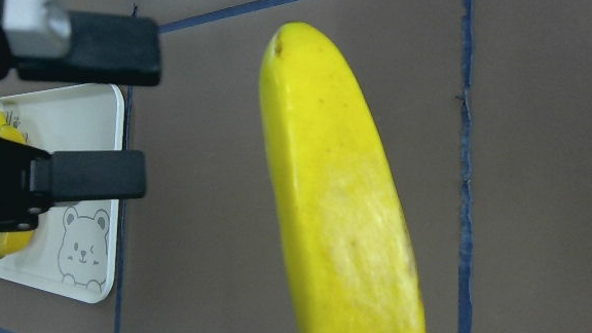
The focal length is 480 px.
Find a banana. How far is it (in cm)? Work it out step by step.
Position in the image: (349, 259)
Opposite edges: (281, 230), (400, 210)
Size in the image = √((400 - 281)² + (230 - 210)²) = 121 px
True size ≈ 3.0 cm
Distance = focal length × true size / size in the image = 480 × 3.0 / 121 = 11.9 cm
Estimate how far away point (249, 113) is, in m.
0.466
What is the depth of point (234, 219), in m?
0.466
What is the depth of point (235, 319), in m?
0.457
